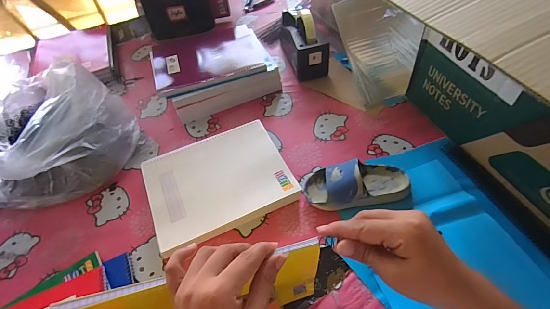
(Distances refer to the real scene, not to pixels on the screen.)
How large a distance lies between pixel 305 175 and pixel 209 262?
1.146 ft

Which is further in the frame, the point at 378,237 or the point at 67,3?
the point at 67,3

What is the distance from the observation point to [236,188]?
56.5 centimetres

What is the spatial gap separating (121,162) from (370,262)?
534 millimetres

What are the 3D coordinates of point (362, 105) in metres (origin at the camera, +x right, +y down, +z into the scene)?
(0.194, -0.109, 0.690)

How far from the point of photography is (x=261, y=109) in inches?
28.40

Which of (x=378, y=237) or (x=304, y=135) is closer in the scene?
(x=378, y=237)

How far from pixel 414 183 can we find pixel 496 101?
6.92 inches

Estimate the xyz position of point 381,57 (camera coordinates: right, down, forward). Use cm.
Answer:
(24.2, -21.9, 71.0)

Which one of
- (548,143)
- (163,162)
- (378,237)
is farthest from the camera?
(163,162)

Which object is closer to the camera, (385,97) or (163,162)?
(163,162)

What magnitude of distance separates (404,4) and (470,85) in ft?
0.643

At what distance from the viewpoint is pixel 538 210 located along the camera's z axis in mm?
483

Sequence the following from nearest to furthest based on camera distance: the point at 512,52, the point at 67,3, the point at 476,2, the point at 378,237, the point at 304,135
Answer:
the point at 378,237 < the point at 512,52 < the point at 476,2 < the point at 304,135 < the point at 67,3

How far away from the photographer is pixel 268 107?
2.387 ft

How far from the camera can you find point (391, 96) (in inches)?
27.66

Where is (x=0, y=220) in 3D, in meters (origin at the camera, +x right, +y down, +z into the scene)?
(-0.517, 0.125, 0.590)

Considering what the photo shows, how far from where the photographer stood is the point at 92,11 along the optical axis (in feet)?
4.925

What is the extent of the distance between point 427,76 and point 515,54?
296mm

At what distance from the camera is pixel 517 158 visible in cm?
48.5

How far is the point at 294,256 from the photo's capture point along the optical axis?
0.478m

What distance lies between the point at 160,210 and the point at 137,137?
20.5cm

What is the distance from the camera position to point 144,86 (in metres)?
0.822
